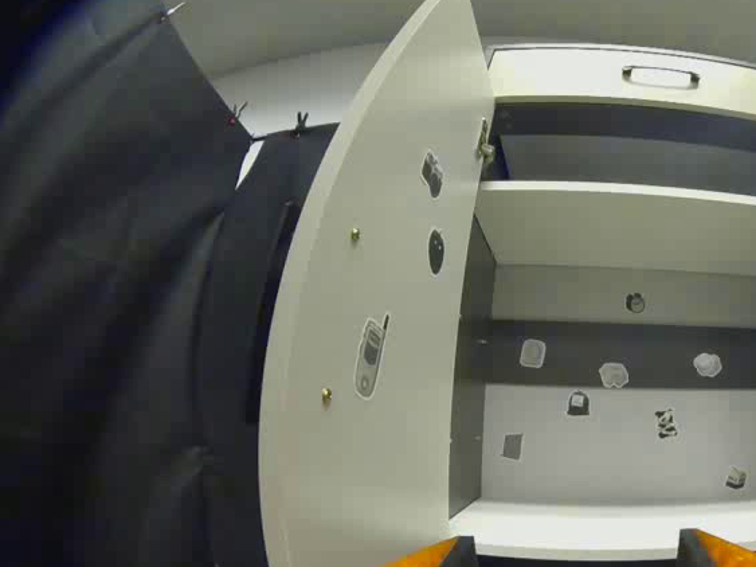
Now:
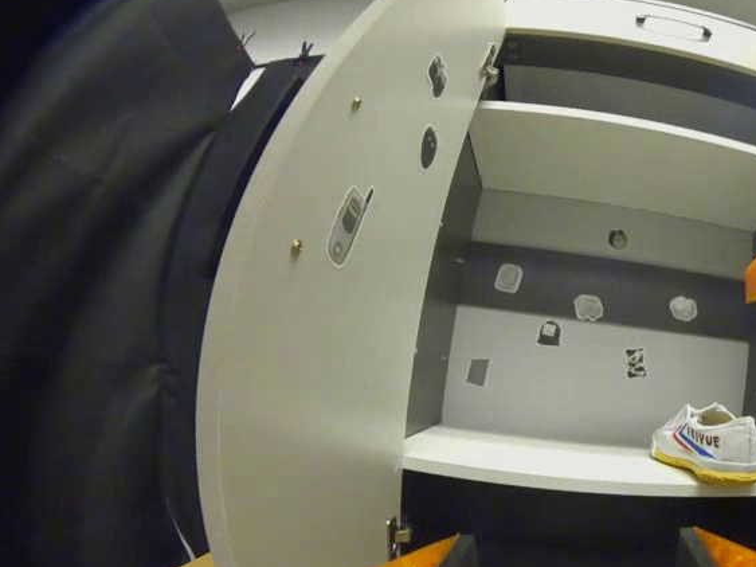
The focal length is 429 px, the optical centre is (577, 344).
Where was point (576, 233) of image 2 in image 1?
[594, 300]
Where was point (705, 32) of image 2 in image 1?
[692, 77]
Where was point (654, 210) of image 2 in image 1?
[667, 267]
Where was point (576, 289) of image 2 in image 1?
[600, 357]
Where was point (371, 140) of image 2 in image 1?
[377, 263]
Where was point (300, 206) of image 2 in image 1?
[322, 350]
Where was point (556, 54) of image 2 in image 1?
[549, 120]
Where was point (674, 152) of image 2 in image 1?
[678, 214]
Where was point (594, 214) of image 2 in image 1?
[608, 279]
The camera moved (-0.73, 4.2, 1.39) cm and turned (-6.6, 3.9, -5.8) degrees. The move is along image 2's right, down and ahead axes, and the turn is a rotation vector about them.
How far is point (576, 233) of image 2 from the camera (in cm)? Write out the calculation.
In image 1: (594, 300)
Lens distortion: too large to triangulate
Estimated depth ≈ 70.2 cm
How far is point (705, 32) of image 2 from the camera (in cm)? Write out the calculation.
In image 1: (692, 77)
Lens distortion: too large to triangulate
Estimated depth ≈ 47.4 cm
